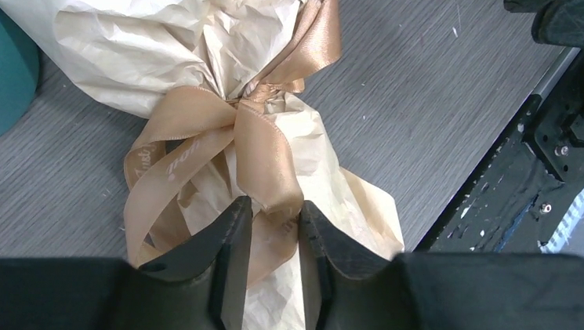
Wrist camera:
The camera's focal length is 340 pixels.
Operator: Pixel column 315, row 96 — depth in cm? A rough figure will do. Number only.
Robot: 23
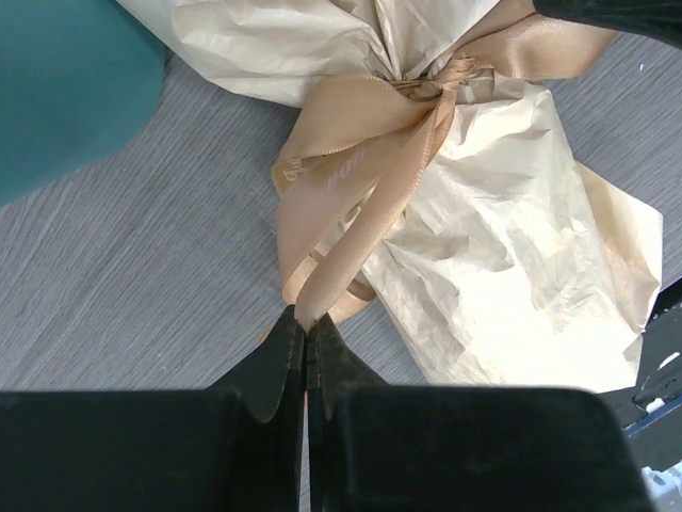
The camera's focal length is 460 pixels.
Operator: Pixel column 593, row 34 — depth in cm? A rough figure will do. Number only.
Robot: 13
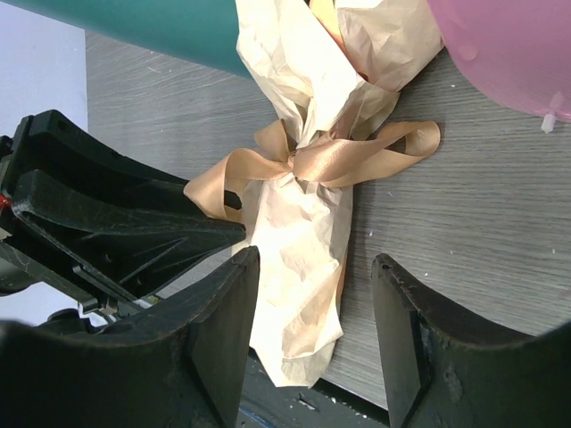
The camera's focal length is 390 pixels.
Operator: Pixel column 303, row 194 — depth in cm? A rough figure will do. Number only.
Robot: 24
